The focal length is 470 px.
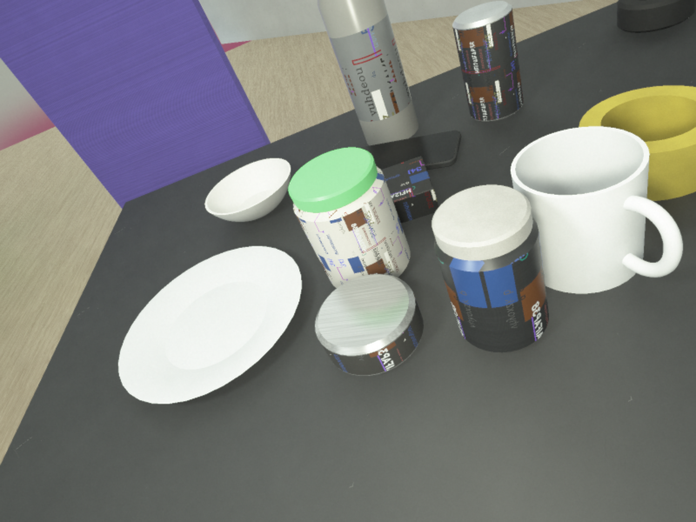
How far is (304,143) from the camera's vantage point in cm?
74.0

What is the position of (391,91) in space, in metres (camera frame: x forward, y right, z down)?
(0.591, 0.054, -0.212)

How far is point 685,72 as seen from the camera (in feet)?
1.717

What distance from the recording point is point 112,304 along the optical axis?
587 mm

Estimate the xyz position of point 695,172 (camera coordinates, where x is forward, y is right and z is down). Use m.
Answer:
(0.381, 0.281, -0.071)

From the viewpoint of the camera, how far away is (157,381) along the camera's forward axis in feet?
1.426

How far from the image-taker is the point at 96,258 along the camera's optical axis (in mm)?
2181

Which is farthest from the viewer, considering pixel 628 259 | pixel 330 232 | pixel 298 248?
pixel 298 248

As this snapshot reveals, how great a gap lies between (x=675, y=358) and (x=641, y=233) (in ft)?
0.293

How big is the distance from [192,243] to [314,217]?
0.303m

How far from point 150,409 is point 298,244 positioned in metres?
0.227

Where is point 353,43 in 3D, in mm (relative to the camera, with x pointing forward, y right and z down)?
(552, 7, -254)

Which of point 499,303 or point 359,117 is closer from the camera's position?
point 499,303

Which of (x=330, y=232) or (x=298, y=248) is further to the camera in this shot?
(x=298, y=248)

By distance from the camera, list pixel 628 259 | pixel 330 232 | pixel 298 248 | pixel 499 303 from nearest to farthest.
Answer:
pixel 499 303 < pixel 628 259 < pixel 330 232 < pixel 298 248

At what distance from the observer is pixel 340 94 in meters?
2.639

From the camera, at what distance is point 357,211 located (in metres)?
0.379

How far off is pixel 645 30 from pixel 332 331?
1.937 feet

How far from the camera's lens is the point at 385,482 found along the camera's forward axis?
0.305 m

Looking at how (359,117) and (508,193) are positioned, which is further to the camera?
(359,117)

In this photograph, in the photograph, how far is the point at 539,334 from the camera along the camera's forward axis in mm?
335

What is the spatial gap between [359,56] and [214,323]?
1.151ft

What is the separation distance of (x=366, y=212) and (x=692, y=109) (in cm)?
30.0
